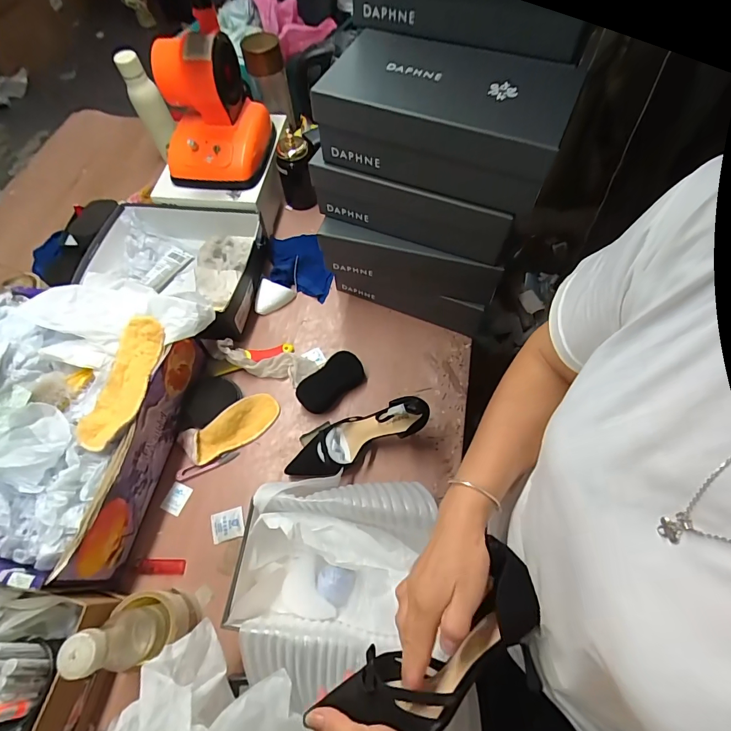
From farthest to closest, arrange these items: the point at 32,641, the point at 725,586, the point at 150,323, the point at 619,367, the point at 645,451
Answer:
1. the point at 150,323
2. the point at 32,641
3. the point at 619,367
4. the point at 645,451
5. the point at 725,586

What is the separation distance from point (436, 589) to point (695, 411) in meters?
0.251

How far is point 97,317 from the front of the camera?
589 mm

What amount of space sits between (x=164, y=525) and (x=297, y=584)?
0.770ft

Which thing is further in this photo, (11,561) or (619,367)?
(11,561)

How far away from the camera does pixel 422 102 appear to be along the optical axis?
0.471 m

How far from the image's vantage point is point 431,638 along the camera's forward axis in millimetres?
348

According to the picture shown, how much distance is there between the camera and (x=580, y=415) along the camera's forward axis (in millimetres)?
287

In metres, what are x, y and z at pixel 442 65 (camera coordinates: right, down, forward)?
(0.097, -0.375, 0.505)

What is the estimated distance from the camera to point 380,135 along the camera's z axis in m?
0.504

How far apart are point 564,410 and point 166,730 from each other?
48.4 centimetres

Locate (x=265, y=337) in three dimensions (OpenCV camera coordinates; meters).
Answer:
(-0.192, -0.054, 0.776)

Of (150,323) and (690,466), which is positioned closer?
(690,466)

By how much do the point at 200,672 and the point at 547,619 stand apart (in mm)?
388

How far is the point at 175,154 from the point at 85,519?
0.656 meters

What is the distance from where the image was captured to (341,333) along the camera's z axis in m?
0.788

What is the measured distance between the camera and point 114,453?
544 mm

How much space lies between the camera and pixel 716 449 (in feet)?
0.666

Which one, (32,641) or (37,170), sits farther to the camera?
(37,170)

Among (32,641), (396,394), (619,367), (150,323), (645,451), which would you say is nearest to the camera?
(645,451)

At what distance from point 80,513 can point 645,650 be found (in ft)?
1.946

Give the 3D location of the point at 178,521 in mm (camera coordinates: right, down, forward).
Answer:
(-294, 246, 635)

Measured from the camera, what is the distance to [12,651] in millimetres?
449
